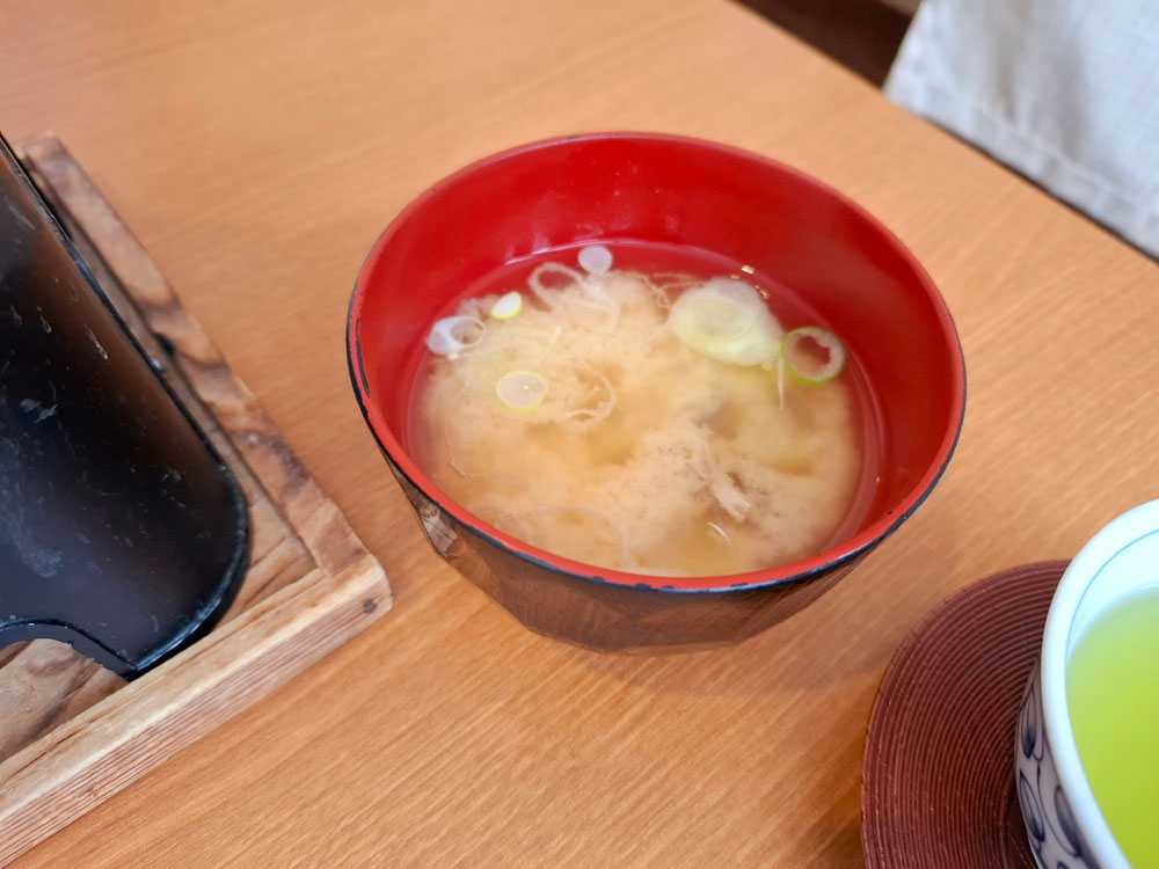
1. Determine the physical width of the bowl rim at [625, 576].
96 mm
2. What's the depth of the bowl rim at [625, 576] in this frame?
166 mm
